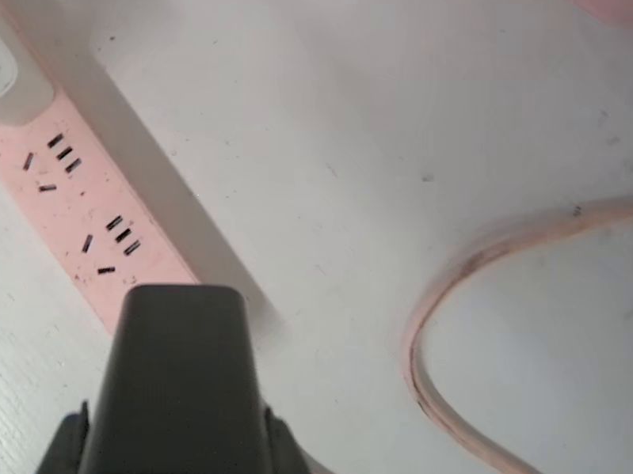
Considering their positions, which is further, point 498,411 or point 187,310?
point 498,411

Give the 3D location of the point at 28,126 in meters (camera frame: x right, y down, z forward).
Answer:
(-0.122, -0.043, 0.202)

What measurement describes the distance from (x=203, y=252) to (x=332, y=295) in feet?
0.22

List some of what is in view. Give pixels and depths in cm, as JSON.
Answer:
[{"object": "pink power strip", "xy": [89, 202], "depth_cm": 21.5}]

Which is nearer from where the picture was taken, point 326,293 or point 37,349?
point 37,349

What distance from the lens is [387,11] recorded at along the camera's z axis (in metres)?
0.27

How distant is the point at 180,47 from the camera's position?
0.24m

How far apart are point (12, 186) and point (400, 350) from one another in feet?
0.66

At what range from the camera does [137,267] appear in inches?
8.83

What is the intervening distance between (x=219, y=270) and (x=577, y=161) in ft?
0.62

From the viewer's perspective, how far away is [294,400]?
0.28 metres

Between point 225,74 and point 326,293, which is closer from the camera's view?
point 225,74

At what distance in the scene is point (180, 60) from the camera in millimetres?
245

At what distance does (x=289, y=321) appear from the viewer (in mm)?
277

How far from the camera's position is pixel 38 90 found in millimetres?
180

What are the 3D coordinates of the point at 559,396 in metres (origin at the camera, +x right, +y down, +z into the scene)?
(0.113, 0.070, 0.323)

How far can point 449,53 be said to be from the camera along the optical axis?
0.934 ft

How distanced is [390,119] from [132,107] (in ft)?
0.42
